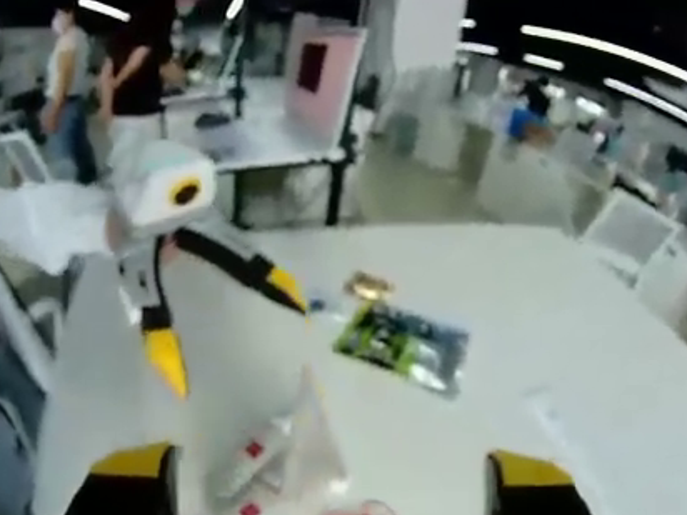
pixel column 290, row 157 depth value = 62.6 centimeters
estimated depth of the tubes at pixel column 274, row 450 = 26.4 centimeters
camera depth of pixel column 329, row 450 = 12.8 centimeters
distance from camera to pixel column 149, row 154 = 21.9 centimeters
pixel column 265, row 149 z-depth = 64.3 centimeters
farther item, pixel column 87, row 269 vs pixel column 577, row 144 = pixel column 577, row 144
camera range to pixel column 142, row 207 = 22.5 centimeters
